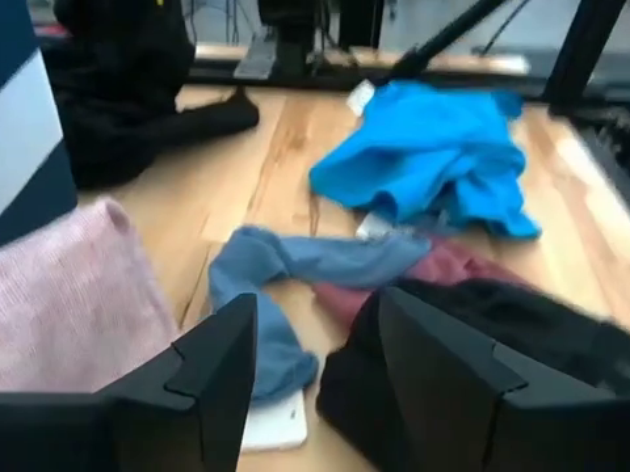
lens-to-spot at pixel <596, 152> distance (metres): 0.51
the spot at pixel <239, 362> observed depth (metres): 0.08
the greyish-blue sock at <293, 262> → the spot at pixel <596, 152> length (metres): 0.40
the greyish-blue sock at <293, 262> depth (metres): 0.34
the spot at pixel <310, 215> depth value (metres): 0.41
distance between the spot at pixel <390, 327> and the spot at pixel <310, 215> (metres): 0.31
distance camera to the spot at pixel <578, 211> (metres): 0.43
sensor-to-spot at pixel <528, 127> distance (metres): 0.55
